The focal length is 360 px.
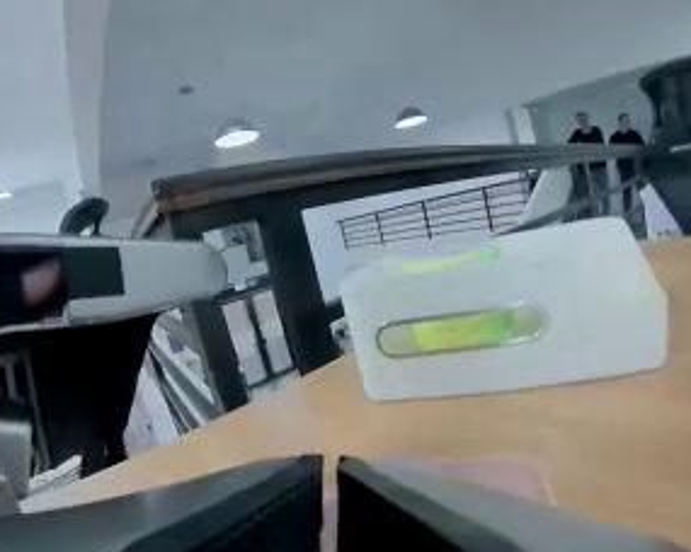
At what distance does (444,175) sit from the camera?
2.460 feet

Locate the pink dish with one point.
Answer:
(507,485)

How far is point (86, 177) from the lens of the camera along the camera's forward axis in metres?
3.513

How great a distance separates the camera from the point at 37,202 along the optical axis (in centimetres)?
391.9

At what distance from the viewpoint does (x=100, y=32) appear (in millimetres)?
1393

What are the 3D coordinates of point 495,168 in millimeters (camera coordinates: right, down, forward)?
(388, -278, 886)

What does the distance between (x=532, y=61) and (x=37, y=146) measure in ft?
23.117

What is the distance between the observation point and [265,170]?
492 millimetres

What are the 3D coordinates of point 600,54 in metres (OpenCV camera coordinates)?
(3.618, -3.130, 4.123)

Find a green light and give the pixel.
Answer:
(512, 320)

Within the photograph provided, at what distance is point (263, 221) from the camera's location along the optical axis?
0.503m

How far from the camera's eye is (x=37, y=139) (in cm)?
348.5

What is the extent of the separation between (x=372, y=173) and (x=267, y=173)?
198 millimetres

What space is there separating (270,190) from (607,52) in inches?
236.20

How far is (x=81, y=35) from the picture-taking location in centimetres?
135.0

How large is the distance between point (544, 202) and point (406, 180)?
15.350 feet
